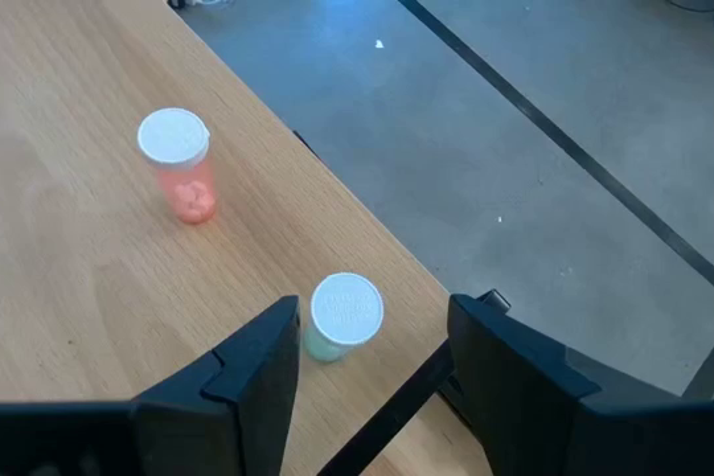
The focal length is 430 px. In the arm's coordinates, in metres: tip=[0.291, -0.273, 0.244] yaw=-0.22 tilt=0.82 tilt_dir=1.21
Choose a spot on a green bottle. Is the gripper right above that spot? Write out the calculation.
Green bottle: pixel (344, 317)
Spot straight below the gripper: (353, 347)
Error right in the picture: about -0.003 m
Error up in the picture: about 0.010 m
Picture right, in the arm's axes = (cos(yaw), sin(yaw)) = (cos(-0.22), sin(-0.22)) = (0.976, -0.218)
Picture up, in the arm's axes = (-sin(yaw), cos(yaw)) = (0.218, 0.976)
Move = error right * picture right + error up * picture up = -0.003 * (0.976, -0.218) + 0.010 * (0.218, 0.976) = (-0.001, 0.010) m
New position = tip + move = (0.291, -0.273) + (-0.001, 0.010) = (0.290, -0.263) m
Length of the move = sqrt((-0.001)^2 + 0.010^2) = 0.010 m
Lined up (within 0.02 m)? 0.010 < 0.02, so yes
